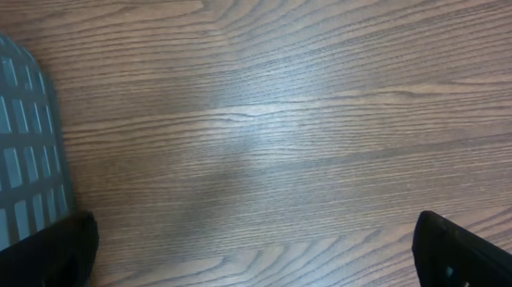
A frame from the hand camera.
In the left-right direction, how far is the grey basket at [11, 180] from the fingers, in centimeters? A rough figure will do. 16 left
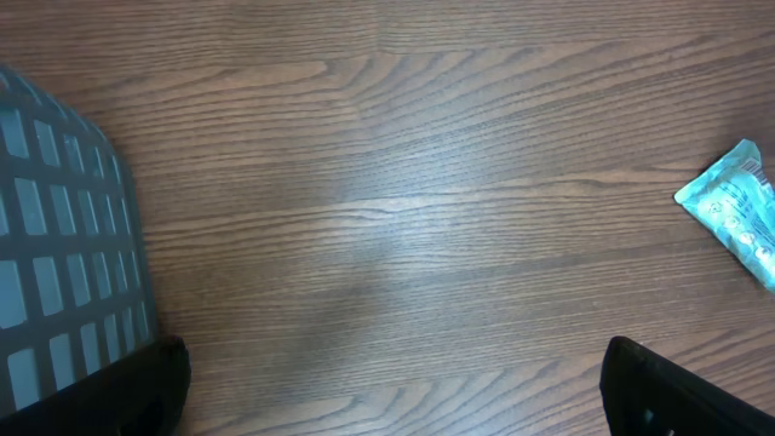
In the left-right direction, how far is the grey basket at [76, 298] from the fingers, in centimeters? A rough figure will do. 16 left
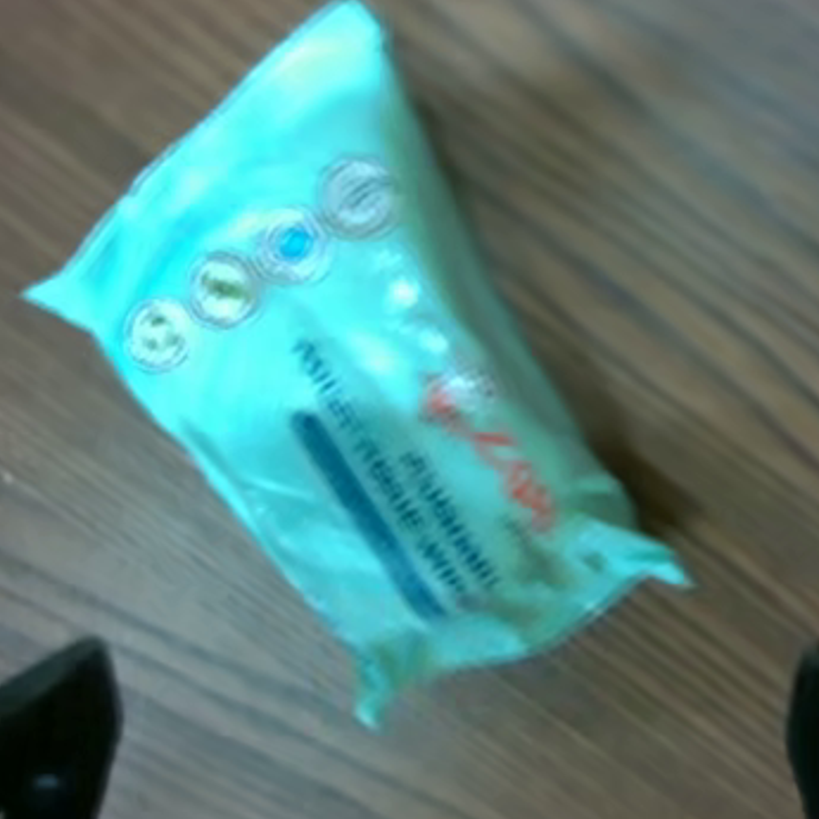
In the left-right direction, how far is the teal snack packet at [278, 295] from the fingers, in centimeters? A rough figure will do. 3 left
